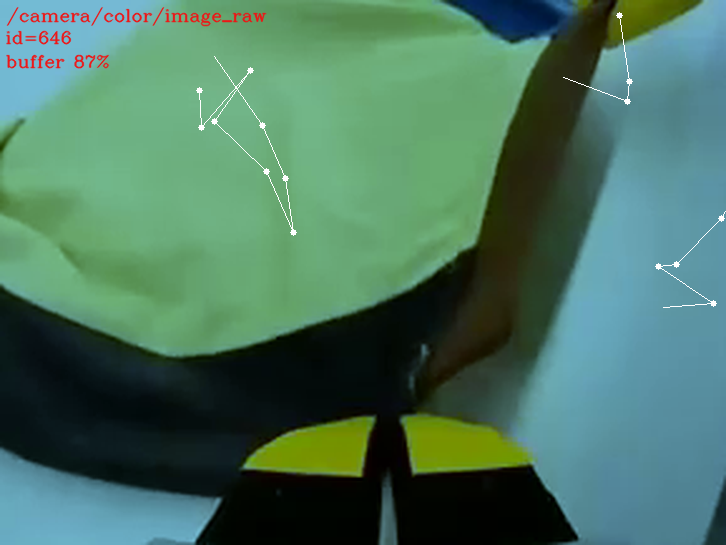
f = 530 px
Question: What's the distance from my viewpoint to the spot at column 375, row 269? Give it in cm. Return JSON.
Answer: {"result_cm": 16.4}

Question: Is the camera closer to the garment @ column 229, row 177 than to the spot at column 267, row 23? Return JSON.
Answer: {"result": true}

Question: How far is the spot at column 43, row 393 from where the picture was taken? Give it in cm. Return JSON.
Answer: {"result_cm": 14.0}

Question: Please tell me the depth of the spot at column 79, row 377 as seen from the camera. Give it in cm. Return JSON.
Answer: {"result_cm": 14.2}

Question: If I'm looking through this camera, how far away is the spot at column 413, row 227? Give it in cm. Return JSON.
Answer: {"result_cm": 16.8}

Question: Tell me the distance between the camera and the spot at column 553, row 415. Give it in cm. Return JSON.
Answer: {"result_cm": 15.4}

